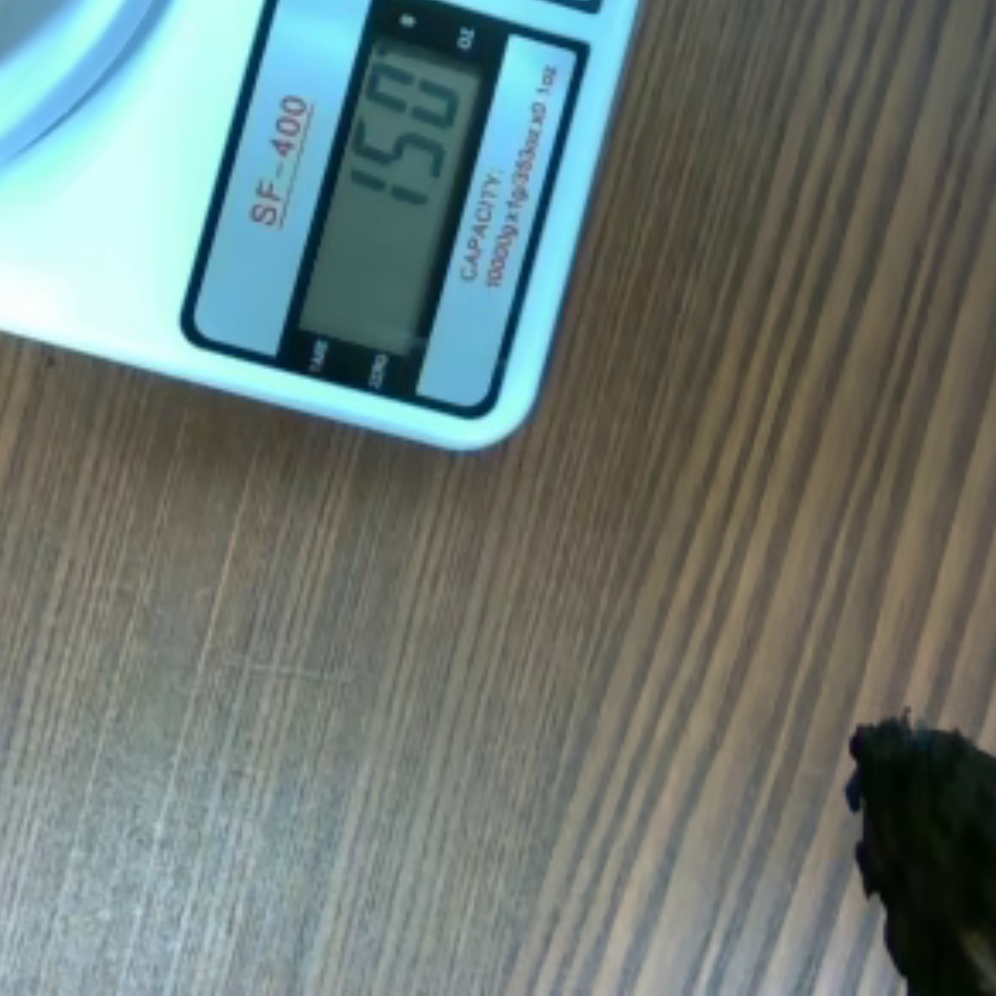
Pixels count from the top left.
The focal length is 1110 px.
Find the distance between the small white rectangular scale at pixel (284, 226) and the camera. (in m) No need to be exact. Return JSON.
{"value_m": 0.19}

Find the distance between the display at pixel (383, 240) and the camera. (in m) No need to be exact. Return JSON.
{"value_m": 0.19}

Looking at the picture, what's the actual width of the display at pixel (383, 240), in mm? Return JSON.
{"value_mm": 20}

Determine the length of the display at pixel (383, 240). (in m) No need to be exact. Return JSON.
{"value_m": 0.05}

